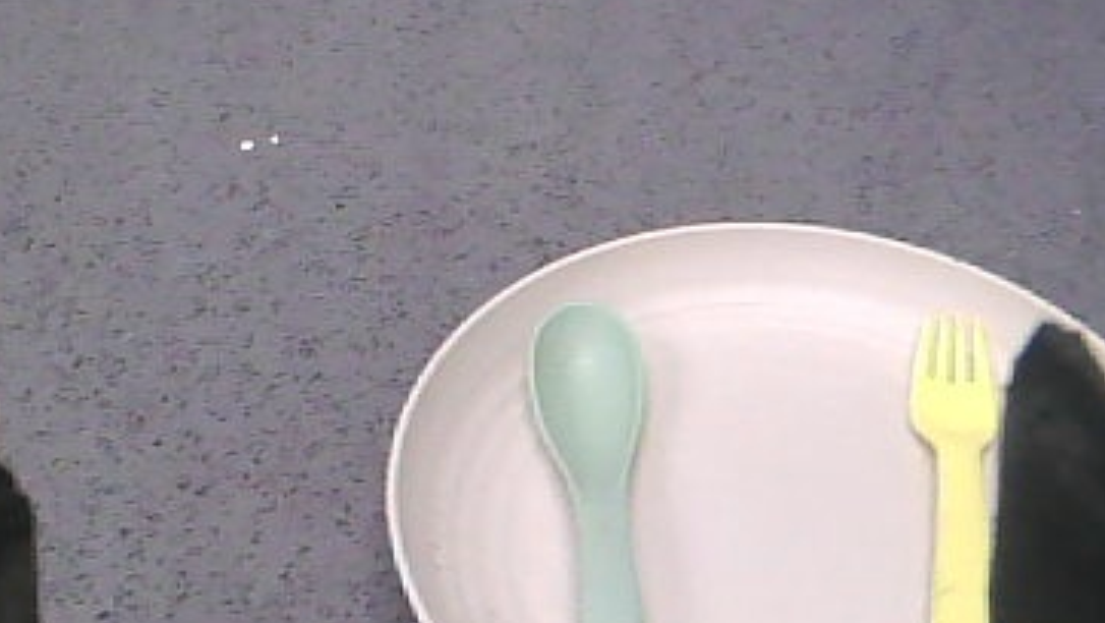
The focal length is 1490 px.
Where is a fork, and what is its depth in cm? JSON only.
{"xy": [953, 389], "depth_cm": 46.5}
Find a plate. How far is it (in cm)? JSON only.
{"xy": [782, 468], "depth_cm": 44.8}
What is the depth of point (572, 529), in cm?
43.0
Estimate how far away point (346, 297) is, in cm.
52.2
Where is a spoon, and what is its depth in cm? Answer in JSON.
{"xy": [587, 374], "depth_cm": 45.9}
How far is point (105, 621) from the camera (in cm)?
40.6
